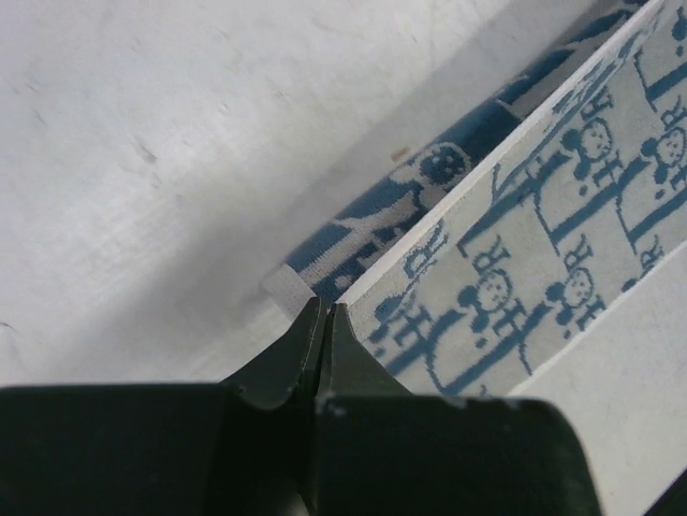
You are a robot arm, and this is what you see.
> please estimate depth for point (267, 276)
Somewhere near 21.3 cm.
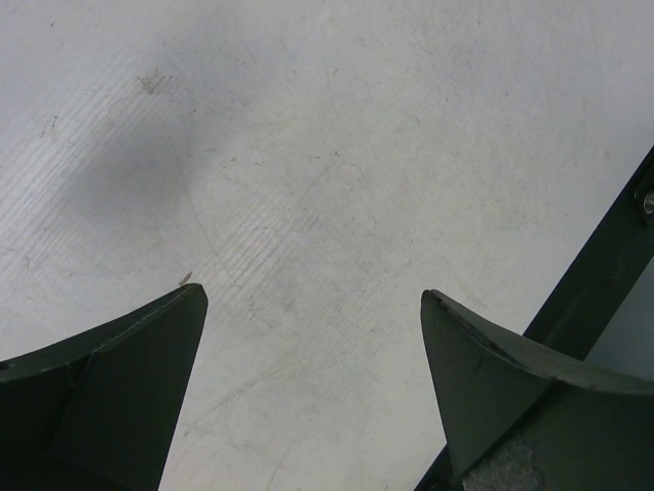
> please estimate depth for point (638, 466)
Somewhere near 5.0 cm.
